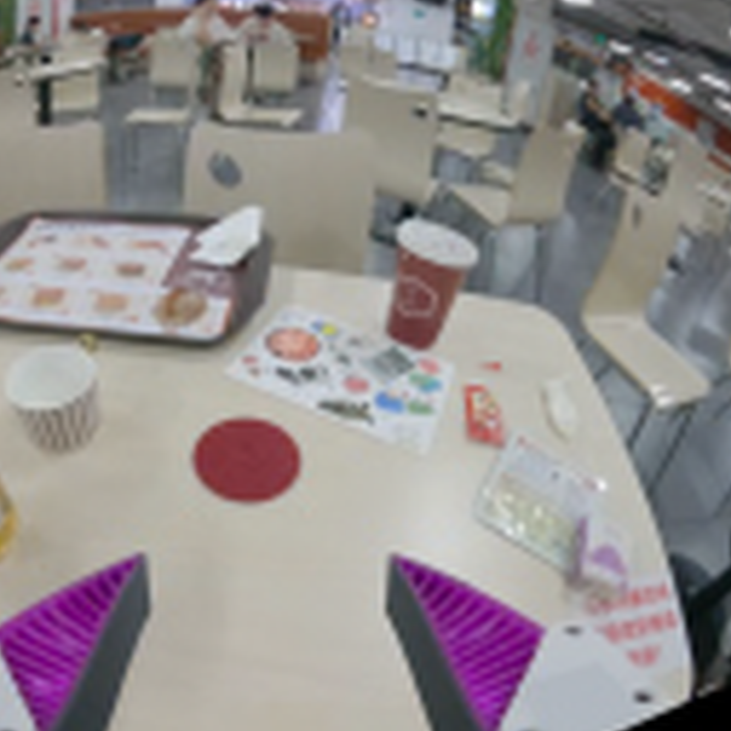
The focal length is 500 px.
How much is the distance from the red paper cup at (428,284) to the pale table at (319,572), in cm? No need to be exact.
about 31 centimetres
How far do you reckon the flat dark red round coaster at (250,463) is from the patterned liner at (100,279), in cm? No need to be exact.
about 33 centimetres
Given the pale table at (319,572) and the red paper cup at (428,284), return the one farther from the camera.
the red paper cup
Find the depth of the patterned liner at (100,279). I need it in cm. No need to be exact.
about 55 centimetres
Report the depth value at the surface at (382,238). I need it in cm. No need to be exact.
about 246 centimetres
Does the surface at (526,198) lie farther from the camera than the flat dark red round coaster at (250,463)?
yes
